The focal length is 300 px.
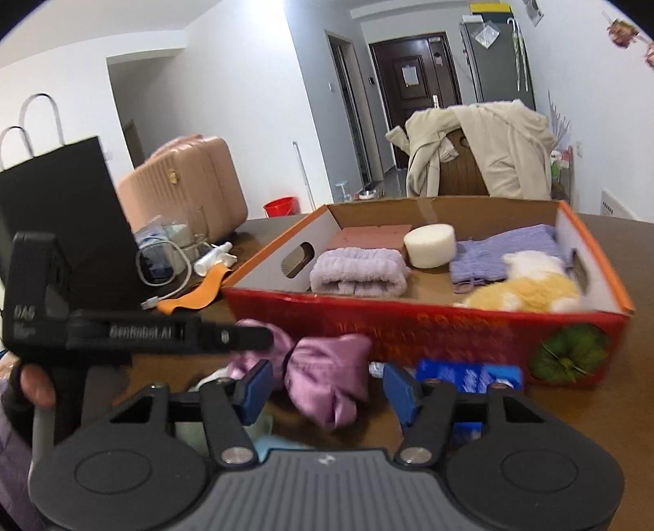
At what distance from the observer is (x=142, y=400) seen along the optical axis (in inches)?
2.83

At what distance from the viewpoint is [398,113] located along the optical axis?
3.887 m

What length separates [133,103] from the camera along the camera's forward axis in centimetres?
293.2

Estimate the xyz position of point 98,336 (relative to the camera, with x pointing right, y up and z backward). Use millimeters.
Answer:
(-118, -21, -122)

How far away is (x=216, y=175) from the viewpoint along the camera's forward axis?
0.559 m

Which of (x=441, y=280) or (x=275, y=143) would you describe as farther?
(x=275, y=143)

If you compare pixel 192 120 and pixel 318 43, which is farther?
pixel 192 120

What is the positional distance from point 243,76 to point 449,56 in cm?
289.5

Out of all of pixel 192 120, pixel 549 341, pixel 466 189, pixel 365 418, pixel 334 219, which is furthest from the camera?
pixel 192 120

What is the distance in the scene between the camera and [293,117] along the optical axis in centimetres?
243.9

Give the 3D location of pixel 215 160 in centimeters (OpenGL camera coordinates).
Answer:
(-23.4, 27.5, -54.8)

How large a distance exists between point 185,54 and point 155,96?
30.57 inches

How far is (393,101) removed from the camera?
3805mm

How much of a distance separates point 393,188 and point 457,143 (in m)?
2.776

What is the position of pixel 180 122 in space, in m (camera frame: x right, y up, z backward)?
(-1.797, 2.075, -2.906)

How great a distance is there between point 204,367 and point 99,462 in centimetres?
26.2

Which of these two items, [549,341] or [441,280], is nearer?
[549,341]

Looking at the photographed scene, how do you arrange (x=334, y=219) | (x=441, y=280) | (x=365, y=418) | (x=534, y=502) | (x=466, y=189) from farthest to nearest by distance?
1. (x=466, y=189)
2. (x=334, y=219)
3. (x=441, y=280)
4. (x=365, y=418)
5. (x=534, y=502)

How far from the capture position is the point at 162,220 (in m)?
0.495

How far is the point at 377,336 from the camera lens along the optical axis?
8.27 inches

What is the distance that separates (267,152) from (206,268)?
8.833 feet

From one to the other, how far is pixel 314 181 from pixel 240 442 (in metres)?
2.937

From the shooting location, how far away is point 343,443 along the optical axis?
185 mm
